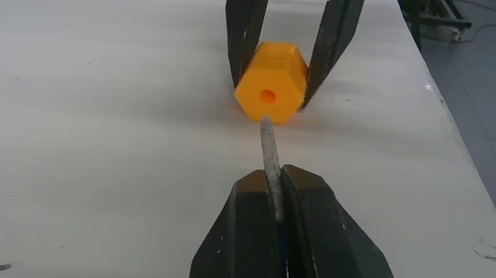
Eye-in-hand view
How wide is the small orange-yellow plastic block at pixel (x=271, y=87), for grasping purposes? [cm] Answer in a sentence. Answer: The small orange-yellow plastic block at pixel (x=271, y=87) has a width of 2.8 cm.
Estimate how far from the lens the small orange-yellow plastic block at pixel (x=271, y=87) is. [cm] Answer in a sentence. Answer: The small orange-yellow plastic block at pixel (x=271, y=87) is at a depth of 16.0 cm.
